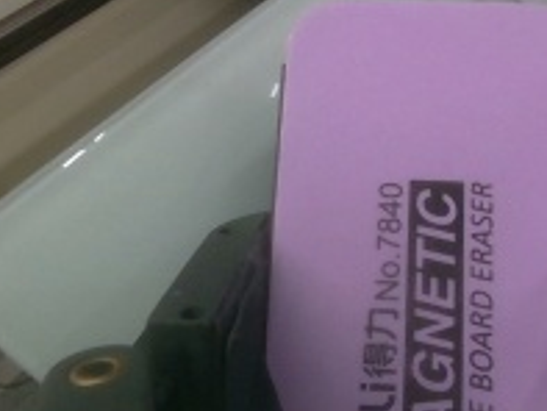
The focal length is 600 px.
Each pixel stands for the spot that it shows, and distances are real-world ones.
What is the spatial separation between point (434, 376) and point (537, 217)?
2.8 centimetres

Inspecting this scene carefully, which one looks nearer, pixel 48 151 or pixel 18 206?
pixel 18 206

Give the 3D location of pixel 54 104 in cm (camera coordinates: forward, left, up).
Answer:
(143.6, 48.0, 22.5)

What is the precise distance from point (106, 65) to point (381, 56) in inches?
58.33

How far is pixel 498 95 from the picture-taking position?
8.9 cm

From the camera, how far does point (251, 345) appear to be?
80mm

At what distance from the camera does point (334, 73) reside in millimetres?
92

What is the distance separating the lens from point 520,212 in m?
0.085

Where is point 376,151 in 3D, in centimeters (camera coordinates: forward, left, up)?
(8.9, -1.6, 0.8)

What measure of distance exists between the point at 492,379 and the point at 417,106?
0.042 metres

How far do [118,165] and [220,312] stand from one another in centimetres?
5.7

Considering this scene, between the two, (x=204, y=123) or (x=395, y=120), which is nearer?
(x=395, y=120)

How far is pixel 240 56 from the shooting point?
0.435 feet

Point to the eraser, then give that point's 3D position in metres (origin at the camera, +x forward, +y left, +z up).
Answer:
(431,273), at (0.085, -0.023, -0.010)

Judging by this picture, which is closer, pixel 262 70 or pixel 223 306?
pixel 223 306

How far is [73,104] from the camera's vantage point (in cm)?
146.0

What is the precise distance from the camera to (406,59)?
91 mm

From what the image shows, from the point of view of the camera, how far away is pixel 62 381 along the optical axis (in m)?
0.068
